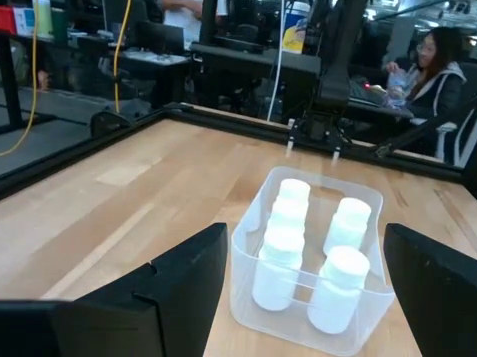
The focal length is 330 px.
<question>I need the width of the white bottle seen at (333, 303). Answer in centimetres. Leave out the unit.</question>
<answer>3.3</answer>
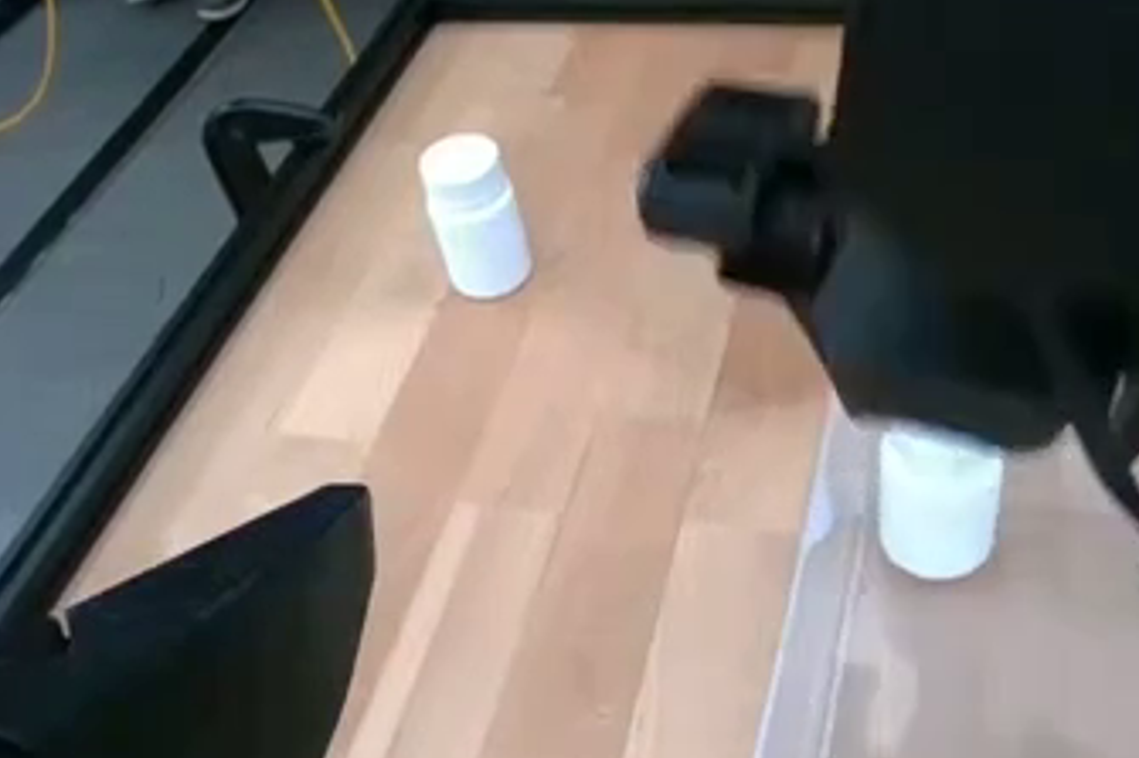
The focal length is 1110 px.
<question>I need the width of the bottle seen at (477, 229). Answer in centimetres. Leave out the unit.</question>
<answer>4.0</answer>
